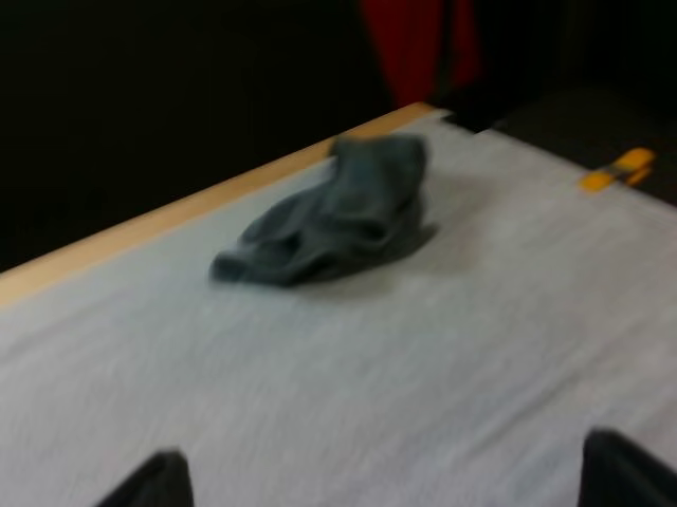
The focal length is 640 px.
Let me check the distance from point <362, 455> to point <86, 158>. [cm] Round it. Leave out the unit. 63
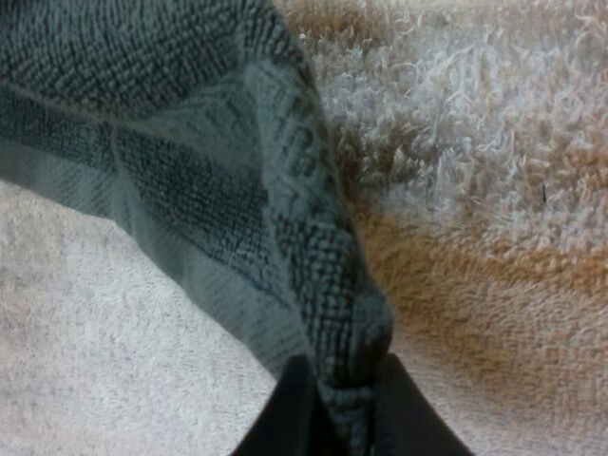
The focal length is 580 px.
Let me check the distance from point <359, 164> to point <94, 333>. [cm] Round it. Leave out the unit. 13
